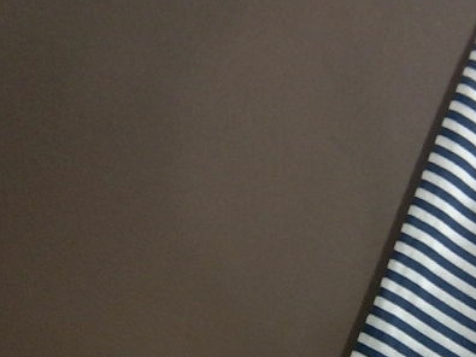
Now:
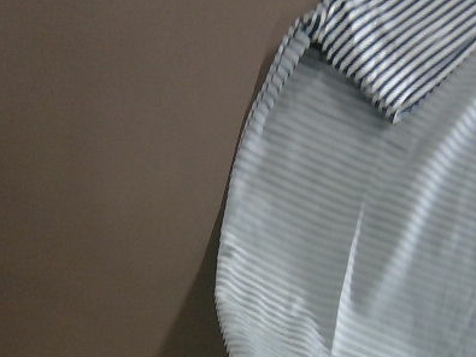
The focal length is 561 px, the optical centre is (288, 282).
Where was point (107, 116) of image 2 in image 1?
[184, 121]
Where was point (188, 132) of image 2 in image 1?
[328, 156]
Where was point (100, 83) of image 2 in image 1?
[177, 62]
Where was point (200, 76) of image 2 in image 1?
[359, 55]
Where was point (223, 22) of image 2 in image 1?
out of view
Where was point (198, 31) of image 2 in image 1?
out of view
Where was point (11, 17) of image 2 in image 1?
out of view
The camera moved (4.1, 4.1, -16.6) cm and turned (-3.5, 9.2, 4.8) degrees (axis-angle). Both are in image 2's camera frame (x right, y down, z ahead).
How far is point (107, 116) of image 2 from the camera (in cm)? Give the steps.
In image 1: (184, 121)
Lens distortion: small
Corrected for the turn = (184, 121) rotated by (3.5, -9.2, -4.8) degrees = (68, 89)
Parallax in x = 68 − 107 = -39 px
Pixels from centre = 68 − 288 = -220 px
Depth = (focal length × move right − pixels from centre × move ahead) ÷ parallax = (561 × 4.1 − (-220) × (-16.6)) ÷ (-39) = (2300.1 − 3652) ÷ (-39) = -1351.9 ÷ (-39) = 34.7 cm
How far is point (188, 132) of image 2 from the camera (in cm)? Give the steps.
In image 1: (328, 156)
Lens distortion: small
Corrected for the turn = (328, 156) rotated by (3.5, -9.2, -4.8) degrees = (225, 120)
Parallax in x = 225 − 188 = 37 px
Pixels from centre = 225 − 288 = -63 px
Depth = (focal length × move right − pixels from centre × move ahead) ÷ parallax = (561 × 4.1 − (-63) × (-16.6)) ÷ 37 = (2300.1 − 1045.8) ÷ 37 = 1254.3 ÷ 37 = 33.9 cm
